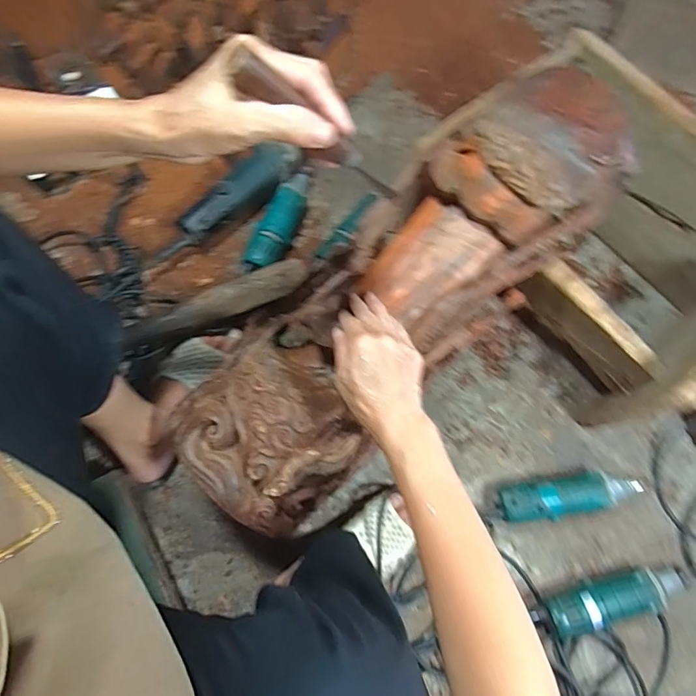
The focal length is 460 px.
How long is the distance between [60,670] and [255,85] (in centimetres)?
33.2

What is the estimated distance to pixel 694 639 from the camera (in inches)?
23.94

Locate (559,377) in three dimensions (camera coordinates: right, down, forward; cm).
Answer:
(33.1, 4.6, 72.2)

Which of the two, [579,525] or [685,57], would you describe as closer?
[579,525]

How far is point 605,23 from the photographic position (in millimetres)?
963

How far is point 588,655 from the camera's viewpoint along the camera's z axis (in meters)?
0.624

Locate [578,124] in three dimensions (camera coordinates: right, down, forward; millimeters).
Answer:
(236, -229, 472)

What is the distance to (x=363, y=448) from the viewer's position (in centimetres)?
50.3

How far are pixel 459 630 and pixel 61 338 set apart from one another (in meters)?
0.369

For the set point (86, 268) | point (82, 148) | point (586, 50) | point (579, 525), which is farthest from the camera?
point (86, 268)

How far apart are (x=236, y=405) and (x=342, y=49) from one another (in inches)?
29.37

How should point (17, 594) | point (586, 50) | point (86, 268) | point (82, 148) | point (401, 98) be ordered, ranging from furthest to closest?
1. point (401, 98)
2. point (86, 268)
3. point (586, 50)
4. point (82, 148)
5. point (17, 594)

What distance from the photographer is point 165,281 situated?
2.411ft

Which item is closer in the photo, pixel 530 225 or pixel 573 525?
pixel 530 225

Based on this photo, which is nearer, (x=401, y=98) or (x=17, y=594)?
(x=17, y=594)

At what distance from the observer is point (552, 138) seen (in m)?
0.470

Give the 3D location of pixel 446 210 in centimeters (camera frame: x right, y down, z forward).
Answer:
(10.9, -15.3, 51.3)

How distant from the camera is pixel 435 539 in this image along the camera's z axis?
0.327m

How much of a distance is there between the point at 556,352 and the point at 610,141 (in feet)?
1.153

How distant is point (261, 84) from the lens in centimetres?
29.8

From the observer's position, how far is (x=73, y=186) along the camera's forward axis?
77.4 cm

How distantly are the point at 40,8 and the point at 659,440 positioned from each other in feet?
4.372

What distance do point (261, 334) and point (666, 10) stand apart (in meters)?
0.976
